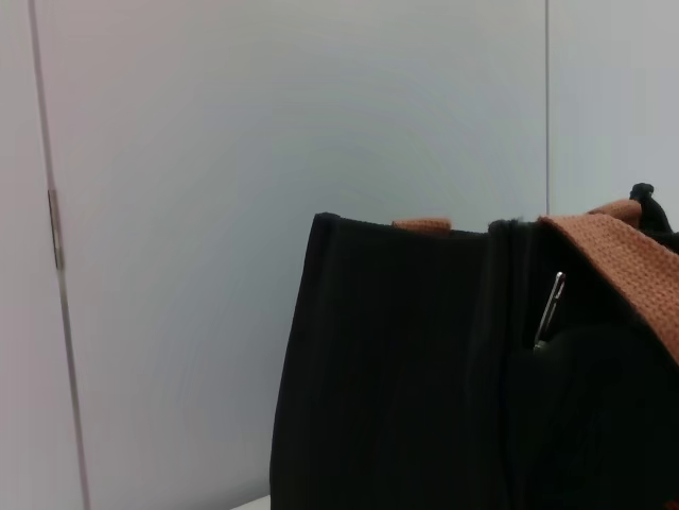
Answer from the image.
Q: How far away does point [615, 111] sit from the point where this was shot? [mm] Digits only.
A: 619
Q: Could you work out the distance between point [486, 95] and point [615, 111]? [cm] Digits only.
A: 17.4
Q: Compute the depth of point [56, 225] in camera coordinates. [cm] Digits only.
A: 35.3
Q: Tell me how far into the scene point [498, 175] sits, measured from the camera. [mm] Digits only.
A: 541
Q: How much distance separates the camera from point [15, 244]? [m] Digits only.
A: 0.343
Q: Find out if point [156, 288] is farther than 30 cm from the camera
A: Yes
